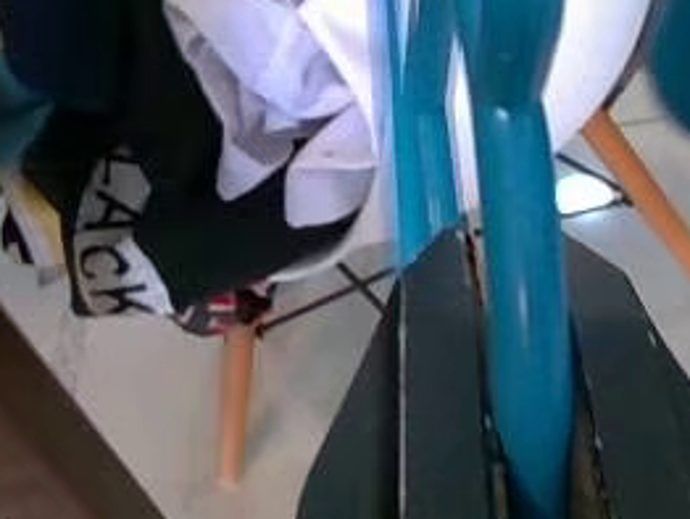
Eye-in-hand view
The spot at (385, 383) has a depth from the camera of 8 centimetres.
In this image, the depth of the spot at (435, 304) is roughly 9 centimetres.
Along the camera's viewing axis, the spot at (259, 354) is 111 centimetres out.
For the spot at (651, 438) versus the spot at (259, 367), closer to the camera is the spot at (651, 438).
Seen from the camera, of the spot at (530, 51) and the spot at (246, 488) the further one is the spot at (246, 488).
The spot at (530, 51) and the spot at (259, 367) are 104 centimetres apart.
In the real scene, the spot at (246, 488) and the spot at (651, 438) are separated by 97 centimetres, point to point.
